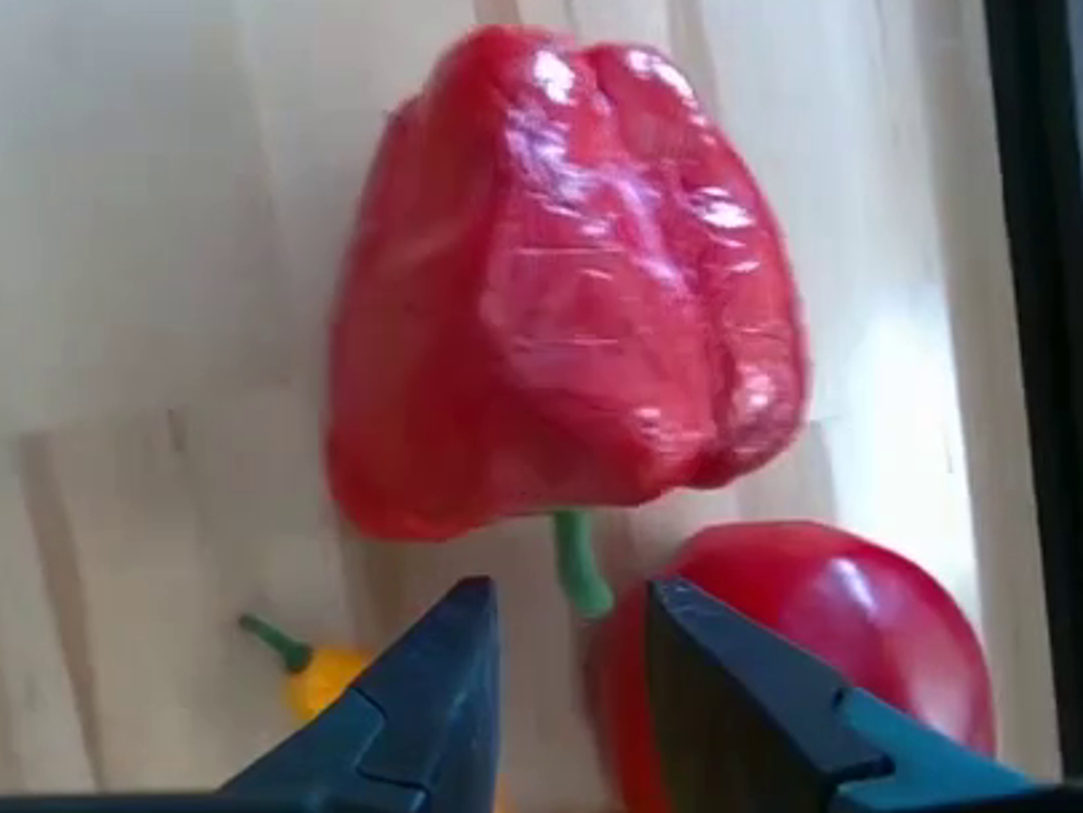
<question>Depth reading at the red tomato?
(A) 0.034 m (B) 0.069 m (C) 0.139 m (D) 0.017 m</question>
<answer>(C) 0.139 m</answer>
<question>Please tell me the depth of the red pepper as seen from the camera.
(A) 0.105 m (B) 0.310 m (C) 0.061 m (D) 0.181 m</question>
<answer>(A) 0.105 m</answer>
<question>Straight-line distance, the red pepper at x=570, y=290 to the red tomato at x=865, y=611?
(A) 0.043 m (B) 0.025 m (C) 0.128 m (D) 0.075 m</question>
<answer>(D) 0.075 m</answer>
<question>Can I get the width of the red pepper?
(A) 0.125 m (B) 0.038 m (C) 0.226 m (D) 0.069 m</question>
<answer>(D) 0.069 m</answer>
